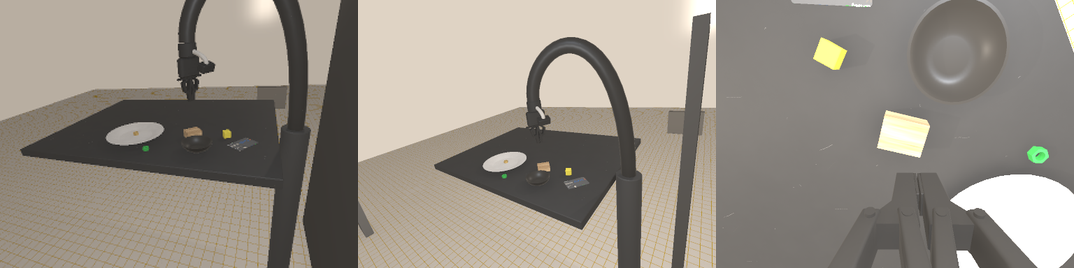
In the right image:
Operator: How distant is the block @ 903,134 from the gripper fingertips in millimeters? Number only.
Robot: 113
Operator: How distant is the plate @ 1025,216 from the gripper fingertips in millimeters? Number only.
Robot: 270
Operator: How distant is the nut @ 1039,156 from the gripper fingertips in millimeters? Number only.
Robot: 228
